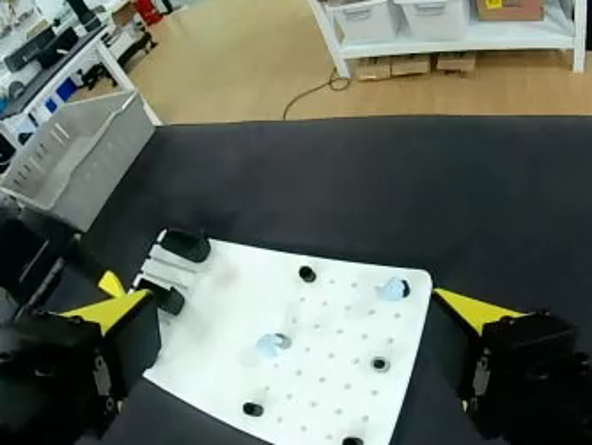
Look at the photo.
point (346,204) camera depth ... 34.7 cm
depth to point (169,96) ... 245.2 cm
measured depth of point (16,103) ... 150.8 cm
